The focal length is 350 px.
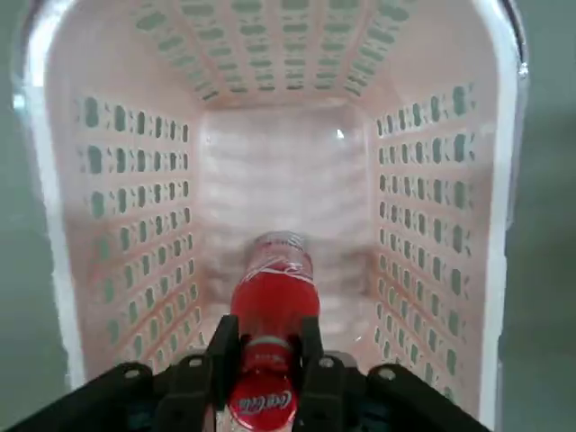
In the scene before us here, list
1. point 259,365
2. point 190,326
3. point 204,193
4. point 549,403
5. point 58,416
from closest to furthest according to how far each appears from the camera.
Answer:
1. point 58,416
2. point 259,365
3. point 190,326
4. point 204,193
5. point 549,403

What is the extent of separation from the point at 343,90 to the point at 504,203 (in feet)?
0.54

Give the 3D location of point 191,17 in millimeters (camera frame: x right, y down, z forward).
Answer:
(-44, -92, 156)

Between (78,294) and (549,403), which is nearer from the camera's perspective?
(78,294)

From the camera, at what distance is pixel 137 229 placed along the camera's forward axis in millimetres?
204

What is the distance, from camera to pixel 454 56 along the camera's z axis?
152 mm

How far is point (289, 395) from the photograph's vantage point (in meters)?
0.12

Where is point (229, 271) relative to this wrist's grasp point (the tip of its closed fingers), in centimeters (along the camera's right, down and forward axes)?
(-4.5, -0.5, 15.8)

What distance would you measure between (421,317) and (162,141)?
0.20 metres

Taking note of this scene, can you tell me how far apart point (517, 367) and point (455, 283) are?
0.23m

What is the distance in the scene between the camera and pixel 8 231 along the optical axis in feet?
1.03

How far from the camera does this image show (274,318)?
15.5cm

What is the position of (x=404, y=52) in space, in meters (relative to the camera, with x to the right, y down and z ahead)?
(0.059, -0.087, 0.179)

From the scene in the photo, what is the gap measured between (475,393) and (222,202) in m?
0.23

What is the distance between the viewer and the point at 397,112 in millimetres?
232

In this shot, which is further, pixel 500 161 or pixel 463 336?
pixel 463 336

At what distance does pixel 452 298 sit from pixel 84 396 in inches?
6.48

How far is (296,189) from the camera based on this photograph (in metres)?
0.30

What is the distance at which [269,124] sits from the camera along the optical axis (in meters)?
0.29

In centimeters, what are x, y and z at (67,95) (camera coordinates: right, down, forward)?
(-9.2, -5.2, 14.3)

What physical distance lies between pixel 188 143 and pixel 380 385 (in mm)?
236

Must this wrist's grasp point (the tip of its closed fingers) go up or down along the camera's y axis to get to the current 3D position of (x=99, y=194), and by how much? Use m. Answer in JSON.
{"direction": "up", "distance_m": 0.063}

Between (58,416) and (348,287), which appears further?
(348,287)

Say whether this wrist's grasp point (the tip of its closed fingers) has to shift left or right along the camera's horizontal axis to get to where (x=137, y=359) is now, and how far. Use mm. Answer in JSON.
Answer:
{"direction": "left", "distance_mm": 79}

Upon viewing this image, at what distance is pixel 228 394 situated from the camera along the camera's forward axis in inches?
4.91

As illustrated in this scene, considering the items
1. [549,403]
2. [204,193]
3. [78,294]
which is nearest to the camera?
[78,294]

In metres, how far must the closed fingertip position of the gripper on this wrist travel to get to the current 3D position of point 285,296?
0.02
